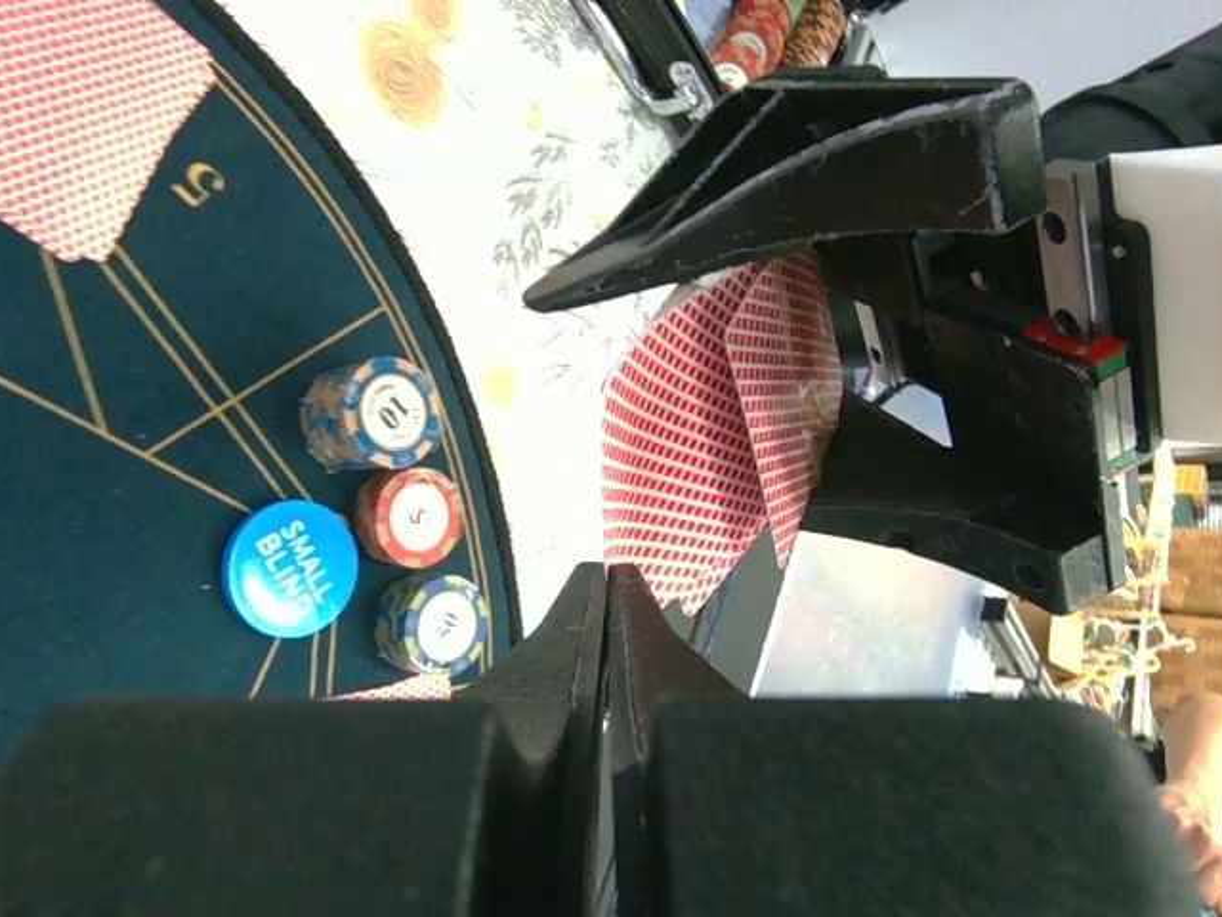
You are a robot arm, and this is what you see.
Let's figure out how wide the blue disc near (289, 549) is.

I'd estimate 0.048 m.

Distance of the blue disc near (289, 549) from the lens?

Depth: 0.296 m.

